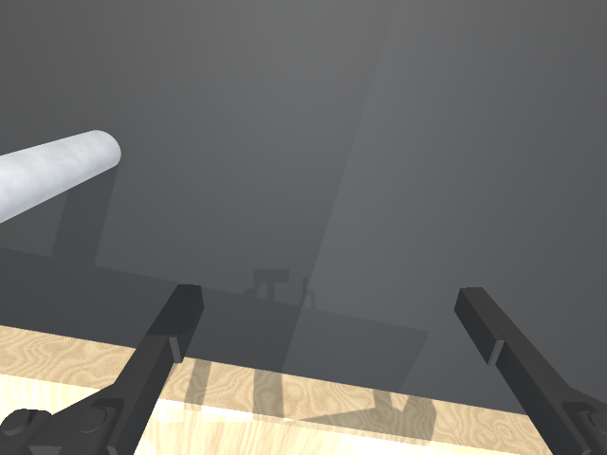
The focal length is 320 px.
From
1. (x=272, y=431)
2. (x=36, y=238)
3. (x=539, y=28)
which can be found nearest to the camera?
(x=272, y=431)

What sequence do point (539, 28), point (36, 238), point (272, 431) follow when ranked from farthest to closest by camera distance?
point (36, 238)
point (539, 28)
point (272, 431)

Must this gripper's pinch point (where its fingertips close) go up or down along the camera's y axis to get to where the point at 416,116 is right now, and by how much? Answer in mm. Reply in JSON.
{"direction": "up", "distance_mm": 279}

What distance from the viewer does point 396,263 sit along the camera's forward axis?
0.91 metres

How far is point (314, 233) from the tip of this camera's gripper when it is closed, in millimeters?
759

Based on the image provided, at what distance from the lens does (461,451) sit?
172 millimetres

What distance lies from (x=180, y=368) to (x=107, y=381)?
0.03 metres

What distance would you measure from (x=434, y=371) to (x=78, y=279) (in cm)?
115.1

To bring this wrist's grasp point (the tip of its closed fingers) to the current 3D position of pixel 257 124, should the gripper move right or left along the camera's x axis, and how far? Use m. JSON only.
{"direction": "left", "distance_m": 0.115}

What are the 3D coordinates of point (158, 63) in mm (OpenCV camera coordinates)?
(-309, -350, 693)

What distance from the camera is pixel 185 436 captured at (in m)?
0.16

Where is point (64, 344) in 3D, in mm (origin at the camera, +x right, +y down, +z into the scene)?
(-124, 61, 168)

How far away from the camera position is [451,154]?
78.2cm

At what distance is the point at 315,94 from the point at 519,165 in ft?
1.73

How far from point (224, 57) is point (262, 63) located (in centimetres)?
8.1

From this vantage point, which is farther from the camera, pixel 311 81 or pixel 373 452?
pixel 311 81

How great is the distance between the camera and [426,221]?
85.7cm

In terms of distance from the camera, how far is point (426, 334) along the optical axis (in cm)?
102.5

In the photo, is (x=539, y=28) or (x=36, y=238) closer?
(x=539, y=28)

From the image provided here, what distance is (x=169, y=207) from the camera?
834 mm

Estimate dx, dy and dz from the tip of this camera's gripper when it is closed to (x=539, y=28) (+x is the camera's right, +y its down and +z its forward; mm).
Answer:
(478, -435, 560)

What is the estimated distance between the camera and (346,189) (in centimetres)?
81.7

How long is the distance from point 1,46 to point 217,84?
44.8 centimetres

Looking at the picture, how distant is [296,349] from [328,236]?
1.375ft

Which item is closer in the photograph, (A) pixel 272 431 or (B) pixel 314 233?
(A) pixel 272 431

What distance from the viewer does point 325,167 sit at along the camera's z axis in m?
0.79

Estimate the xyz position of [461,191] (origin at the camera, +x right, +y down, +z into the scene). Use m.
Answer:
(0.400, -0.092, 0.821)
